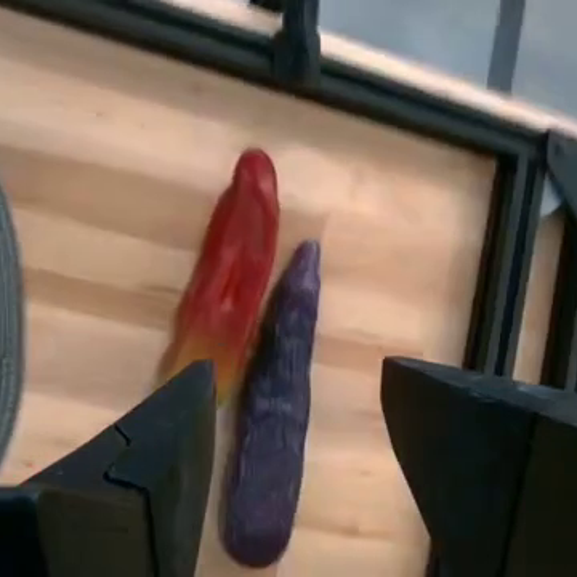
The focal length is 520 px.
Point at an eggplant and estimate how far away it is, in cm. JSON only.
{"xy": [266, 464], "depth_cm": 24.8}
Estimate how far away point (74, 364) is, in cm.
26.3
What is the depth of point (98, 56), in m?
0.27
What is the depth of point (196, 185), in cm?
28.0
